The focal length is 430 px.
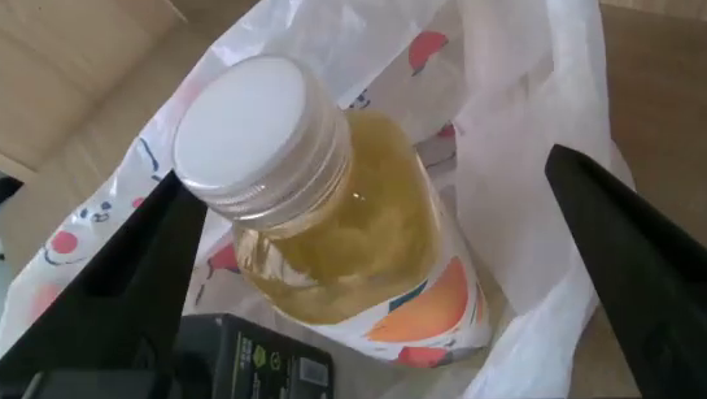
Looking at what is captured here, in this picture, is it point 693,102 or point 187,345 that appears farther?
point 693,102

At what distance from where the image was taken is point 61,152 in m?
0.480

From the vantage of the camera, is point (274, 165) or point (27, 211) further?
point (27, 211)

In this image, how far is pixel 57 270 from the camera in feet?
0.654

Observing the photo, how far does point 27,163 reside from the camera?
1.651 feet

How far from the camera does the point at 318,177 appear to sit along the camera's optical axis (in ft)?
0.327

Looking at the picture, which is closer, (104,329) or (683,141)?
(104,329)

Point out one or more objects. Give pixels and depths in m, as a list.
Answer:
- drink bottle (319, 199): 0.104 m
- black bottle (256, 361): 0.175 m

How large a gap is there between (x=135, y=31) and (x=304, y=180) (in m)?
0.505

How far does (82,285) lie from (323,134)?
5.6cm

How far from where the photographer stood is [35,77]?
45.9cm

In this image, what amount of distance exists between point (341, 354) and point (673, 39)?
27.0 centimetres

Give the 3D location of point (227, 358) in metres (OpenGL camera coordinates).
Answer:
(-0.048, -0.060, -0.160)

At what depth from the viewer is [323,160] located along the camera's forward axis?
0.099 metres

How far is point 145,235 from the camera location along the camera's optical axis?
9.1 cm

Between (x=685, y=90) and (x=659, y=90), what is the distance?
0.47 inches

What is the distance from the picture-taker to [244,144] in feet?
0.310

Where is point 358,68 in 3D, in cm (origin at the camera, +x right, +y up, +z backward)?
(0.2, 5.3, -17.0)
